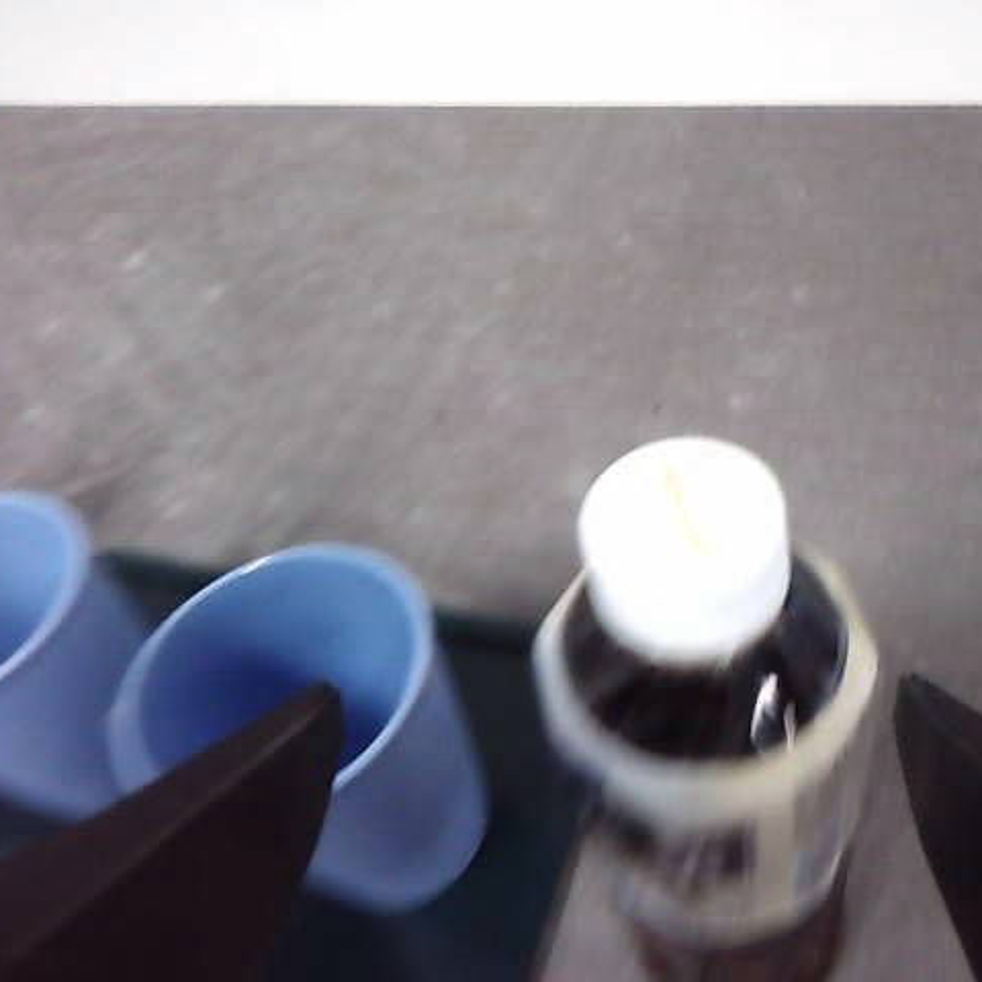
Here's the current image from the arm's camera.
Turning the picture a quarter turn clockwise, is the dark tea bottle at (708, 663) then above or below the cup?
Below.

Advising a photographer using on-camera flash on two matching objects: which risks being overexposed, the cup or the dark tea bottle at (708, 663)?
The dark tea bottle.

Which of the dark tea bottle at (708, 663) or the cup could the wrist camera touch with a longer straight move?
The cup.

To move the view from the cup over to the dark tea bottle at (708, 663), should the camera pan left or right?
Right.

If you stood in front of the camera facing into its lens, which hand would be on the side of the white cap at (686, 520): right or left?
Left.

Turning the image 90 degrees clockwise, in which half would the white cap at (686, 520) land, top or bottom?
Bottom.

